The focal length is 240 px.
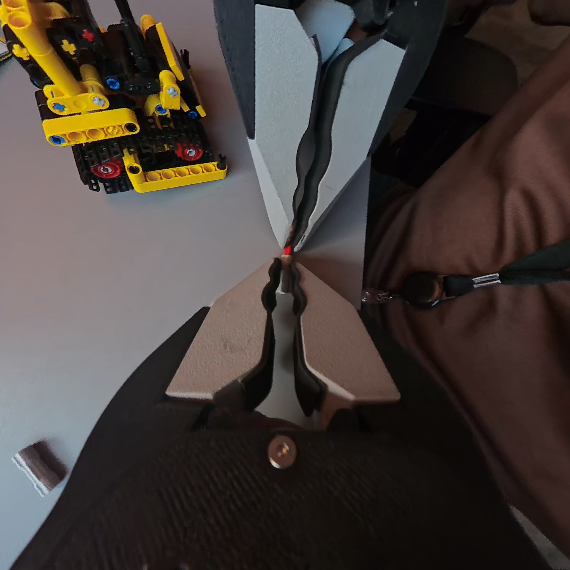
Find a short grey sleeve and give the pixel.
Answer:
(285, 282)

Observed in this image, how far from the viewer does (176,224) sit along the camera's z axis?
0.149m

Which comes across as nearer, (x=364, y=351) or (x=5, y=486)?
(x=364, y=351)

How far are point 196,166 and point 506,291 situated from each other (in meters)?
0.218

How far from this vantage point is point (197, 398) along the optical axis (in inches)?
2.51

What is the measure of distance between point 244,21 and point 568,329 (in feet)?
0.717

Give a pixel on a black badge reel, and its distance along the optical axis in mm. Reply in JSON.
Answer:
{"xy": [422, 288], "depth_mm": 188}

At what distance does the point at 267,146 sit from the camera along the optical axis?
108 millimetres

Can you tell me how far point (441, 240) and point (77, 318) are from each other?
10.20 inches

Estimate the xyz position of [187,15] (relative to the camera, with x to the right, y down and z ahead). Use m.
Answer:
(-0.071, -0.197, 0.175)

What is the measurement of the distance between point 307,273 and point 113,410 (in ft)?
0.283

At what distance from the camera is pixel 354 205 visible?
0.559 feet

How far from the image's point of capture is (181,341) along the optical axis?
0.080 meters

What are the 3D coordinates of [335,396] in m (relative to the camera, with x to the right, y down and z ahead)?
(0.014, 0.030, 0.065)

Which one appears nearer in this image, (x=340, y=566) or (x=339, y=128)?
(x=340, y=566)

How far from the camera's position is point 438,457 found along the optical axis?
0.052 metres

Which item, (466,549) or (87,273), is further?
(87,273)

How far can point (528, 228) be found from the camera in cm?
16.0

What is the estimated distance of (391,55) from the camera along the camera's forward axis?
98 mm
